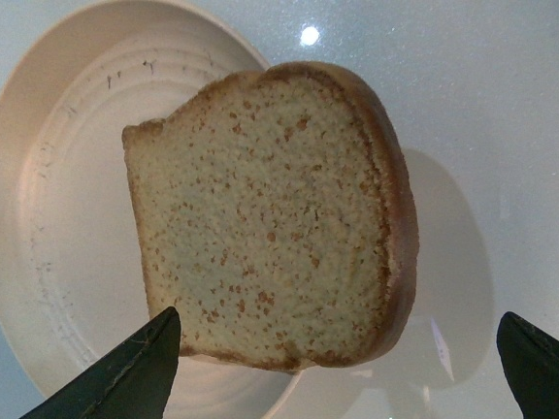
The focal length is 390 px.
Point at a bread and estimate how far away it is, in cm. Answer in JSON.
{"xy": [275, 215], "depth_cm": 13.2}
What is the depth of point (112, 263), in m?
0.223
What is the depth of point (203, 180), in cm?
15.5
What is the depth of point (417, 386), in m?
0.171
